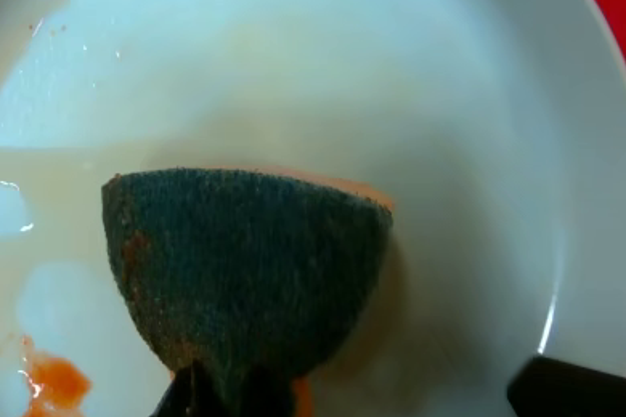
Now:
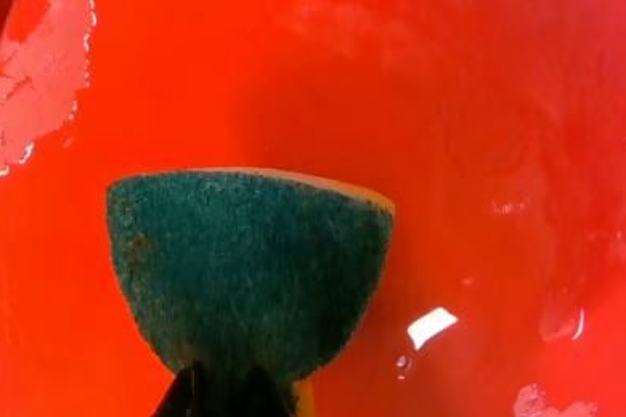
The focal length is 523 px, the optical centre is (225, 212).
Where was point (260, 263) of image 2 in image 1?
moved
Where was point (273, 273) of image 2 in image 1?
moved
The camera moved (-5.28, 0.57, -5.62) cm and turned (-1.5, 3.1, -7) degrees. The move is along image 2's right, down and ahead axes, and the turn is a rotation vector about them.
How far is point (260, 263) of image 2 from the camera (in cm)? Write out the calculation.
In image 1: it moved, so can't triangulate
Estimated depth ≈ 9.2 cm
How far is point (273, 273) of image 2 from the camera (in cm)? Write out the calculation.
In image 1: it moved, so can't triangulate
Estimated depth ≈ 9.2 cm
